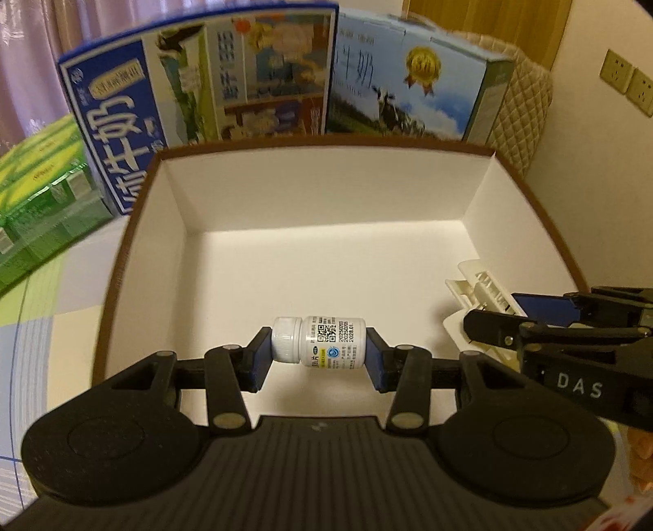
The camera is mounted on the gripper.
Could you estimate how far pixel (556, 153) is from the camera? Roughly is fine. 60 centimeters.
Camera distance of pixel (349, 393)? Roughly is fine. 24 centimeters.
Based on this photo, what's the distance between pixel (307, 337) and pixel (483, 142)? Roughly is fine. 39 centimeters.
